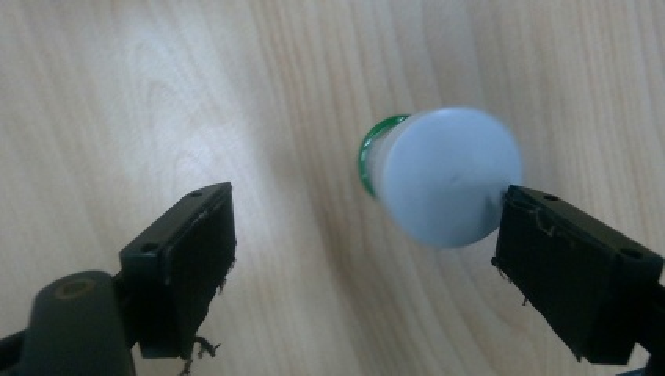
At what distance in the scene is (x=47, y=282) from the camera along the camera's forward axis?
147mm

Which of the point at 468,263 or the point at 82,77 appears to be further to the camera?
the point at 468,263

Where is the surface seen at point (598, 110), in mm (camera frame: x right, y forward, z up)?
(119, 151, 35)

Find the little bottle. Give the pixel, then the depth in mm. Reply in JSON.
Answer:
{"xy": [438, 177], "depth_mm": 94}

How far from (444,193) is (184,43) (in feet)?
0.378

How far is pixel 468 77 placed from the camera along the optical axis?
14.5 centimetres

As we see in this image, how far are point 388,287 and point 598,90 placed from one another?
0.422 ft

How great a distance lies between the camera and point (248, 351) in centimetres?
15.9

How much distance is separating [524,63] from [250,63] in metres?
0.116

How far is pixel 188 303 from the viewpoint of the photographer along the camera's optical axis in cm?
7.1

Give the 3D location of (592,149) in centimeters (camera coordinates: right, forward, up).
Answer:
(11.9, 15.4, 1.7)

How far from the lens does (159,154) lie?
0.142 m

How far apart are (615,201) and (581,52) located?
0.071 metres

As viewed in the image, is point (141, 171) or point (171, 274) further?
point (141, 171)

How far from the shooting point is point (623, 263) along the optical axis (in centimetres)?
6.0

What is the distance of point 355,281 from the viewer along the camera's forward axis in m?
0.157

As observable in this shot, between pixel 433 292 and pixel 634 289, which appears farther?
pixel 433 292

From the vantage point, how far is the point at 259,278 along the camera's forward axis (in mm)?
153
